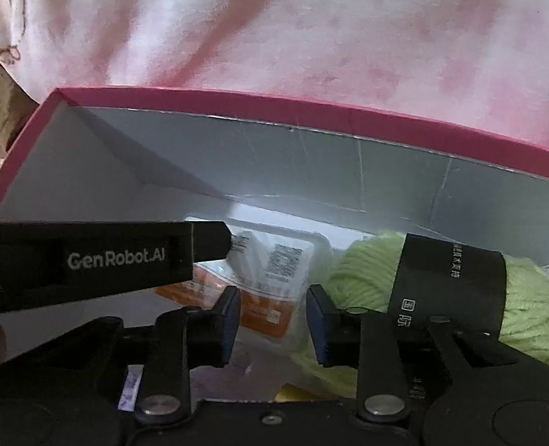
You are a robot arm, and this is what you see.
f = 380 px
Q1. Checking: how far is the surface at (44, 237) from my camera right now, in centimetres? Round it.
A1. approx. 7 centimetres

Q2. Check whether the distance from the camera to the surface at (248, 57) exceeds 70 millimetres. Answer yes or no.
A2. yes

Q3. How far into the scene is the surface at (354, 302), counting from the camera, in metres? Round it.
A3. approx. 0.14 metres

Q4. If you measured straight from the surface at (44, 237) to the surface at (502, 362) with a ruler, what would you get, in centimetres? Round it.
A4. approx. 10 centimetres

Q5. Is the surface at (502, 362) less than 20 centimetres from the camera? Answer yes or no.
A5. yes

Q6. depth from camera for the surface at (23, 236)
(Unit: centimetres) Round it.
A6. approx. 7 centimetres

